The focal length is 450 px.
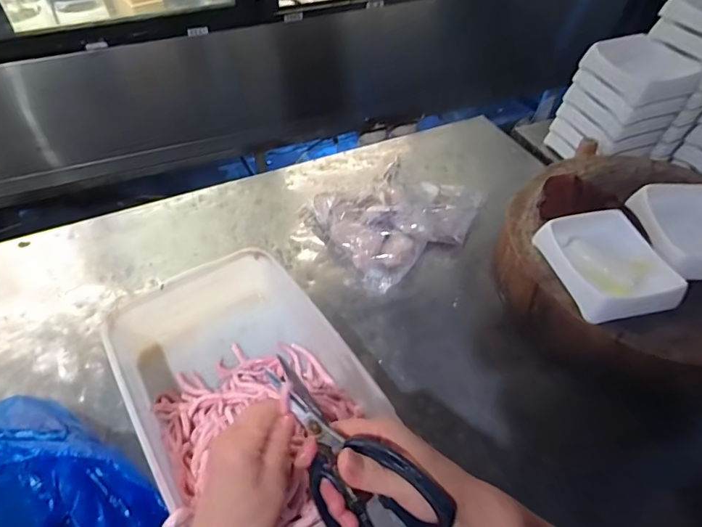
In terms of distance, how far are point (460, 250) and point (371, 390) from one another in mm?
376

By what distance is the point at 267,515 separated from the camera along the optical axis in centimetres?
31.1

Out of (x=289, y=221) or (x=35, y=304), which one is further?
(x=289, y=221)

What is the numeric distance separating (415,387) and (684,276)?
0.376 m

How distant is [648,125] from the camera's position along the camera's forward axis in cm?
90.7

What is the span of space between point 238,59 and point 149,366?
1354 millimetres

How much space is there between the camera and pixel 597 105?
2.801ft

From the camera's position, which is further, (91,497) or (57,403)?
(57,403)

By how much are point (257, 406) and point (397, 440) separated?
115 millimetres

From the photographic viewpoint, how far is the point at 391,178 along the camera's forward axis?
32.38 inches

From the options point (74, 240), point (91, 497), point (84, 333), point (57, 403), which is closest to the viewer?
point (91, 497)

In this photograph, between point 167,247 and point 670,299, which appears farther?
point 167,247

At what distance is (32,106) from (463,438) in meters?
2.216

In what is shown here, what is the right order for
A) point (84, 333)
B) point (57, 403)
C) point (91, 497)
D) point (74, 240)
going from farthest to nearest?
point (74, 240)
point (84, 333)
point (57, 403)
point (91, 497)

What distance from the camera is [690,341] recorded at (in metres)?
0.603

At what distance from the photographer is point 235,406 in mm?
543

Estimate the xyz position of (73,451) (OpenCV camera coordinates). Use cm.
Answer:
(-31.2, 21.1, 47.4)

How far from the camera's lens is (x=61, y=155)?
6.202ft

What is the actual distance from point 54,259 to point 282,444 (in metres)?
0.646

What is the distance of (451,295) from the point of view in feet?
2.478

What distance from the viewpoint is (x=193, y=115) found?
173.8cm

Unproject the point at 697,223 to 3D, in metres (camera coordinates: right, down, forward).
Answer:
(0.486, -0.056, 0.684)

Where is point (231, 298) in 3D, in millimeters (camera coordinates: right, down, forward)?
(-189, 55, 688)
